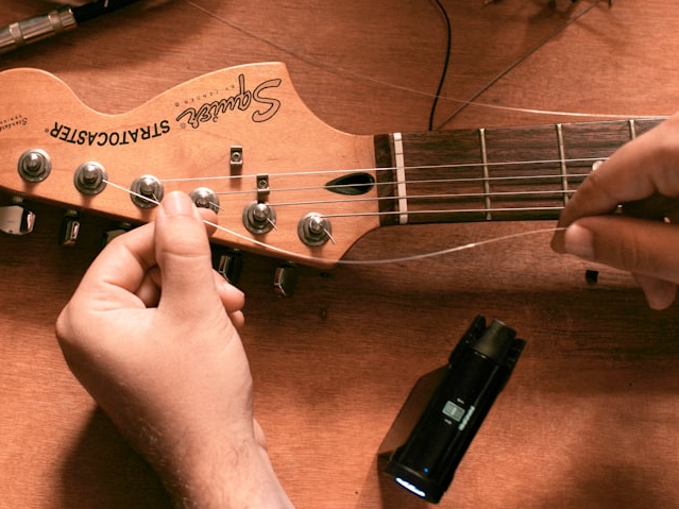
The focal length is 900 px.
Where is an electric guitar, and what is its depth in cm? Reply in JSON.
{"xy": [270, 158], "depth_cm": 39.9}
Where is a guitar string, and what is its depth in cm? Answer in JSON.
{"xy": [348, 261], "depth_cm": 41.0}
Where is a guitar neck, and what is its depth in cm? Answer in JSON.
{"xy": [491, 170], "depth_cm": 40.5}
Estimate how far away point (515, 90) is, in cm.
44.2
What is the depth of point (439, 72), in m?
0.440
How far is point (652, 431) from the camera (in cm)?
42.0
